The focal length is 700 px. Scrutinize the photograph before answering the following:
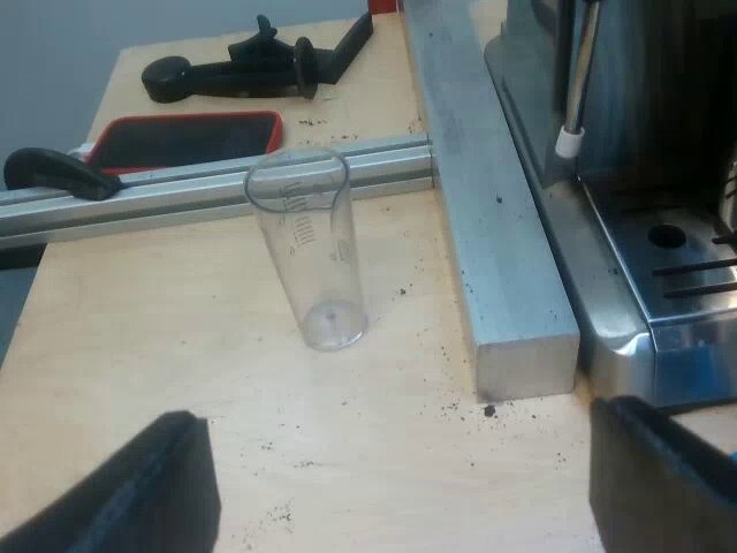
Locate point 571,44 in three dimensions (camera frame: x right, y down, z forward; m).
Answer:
(0.095, -0.122, 0.345)

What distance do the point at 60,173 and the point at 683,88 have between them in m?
0.400

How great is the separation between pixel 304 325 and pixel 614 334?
0.542 feet

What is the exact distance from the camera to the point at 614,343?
0.326 meters

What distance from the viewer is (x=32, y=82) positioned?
97.5cm

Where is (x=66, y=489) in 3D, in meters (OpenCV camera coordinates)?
(-0.162, 0.101, 0.365)

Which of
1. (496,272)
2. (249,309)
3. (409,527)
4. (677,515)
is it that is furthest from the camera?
(249,309)

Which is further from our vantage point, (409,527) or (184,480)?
(409,527)

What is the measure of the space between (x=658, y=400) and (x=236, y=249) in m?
0.281

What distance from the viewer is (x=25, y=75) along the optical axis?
0.968 metres

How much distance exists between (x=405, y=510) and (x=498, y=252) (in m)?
0.143

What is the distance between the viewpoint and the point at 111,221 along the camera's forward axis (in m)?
0.497

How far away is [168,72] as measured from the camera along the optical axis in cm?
60.9

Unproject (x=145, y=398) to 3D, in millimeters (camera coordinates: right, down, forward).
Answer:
(-132, 59, 399)

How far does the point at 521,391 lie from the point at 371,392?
81 millimetres

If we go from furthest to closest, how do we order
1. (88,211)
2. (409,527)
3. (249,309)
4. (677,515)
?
(88,211) > (249,309) > (409,527) > (677,515)

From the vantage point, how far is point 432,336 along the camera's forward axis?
406 millimetres

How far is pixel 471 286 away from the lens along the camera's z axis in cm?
36.5

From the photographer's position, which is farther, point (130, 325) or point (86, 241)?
point (86, 241)

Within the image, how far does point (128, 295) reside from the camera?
0.457 m

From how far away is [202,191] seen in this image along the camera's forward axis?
0.483 m

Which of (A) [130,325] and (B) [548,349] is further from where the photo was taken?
(A) [130,325]

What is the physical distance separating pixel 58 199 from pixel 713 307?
422mm
